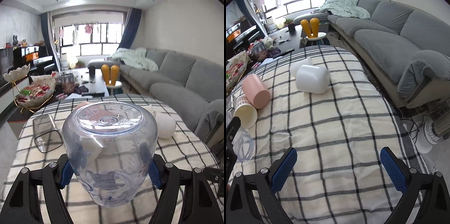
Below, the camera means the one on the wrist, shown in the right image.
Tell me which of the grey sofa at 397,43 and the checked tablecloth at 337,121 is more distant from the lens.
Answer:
the grey sofa
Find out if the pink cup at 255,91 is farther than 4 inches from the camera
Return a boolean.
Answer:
true
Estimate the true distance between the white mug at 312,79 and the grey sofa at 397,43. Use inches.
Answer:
31.5 inches
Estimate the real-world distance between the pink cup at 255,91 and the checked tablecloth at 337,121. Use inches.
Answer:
8.7 inches
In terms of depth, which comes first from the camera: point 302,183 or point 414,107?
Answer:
point 302,183
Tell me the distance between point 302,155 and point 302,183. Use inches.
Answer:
2.2 inches
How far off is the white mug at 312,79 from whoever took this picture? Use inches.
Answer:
8.4 inches
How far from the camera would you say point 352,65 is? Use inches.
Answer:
12.3 inches
